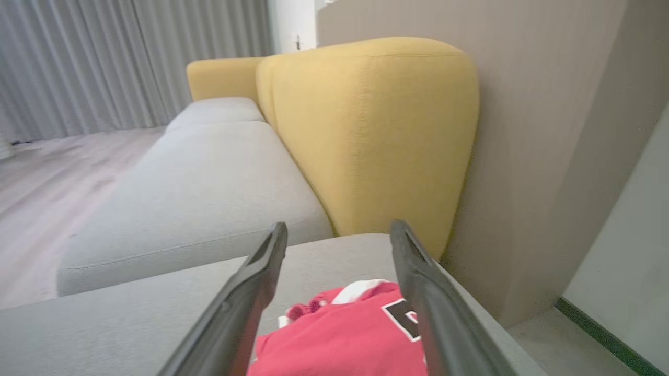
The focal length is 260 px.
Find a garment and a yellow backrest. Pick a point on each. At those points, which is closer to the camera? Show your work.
Garment: at (349, 335), depth: about 22.4 cm
Yellow backrest: at (368, 102), depth: about 46.0 cm
Depths: 22.4 < 46.0
Answer: garment
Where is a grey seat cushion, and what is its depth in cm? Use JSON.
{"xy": [215, 184], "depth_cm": 66.3}
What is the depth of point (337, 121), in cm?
52.3
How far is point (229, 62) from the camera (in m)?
2.339
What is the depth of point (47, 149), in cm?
243.8
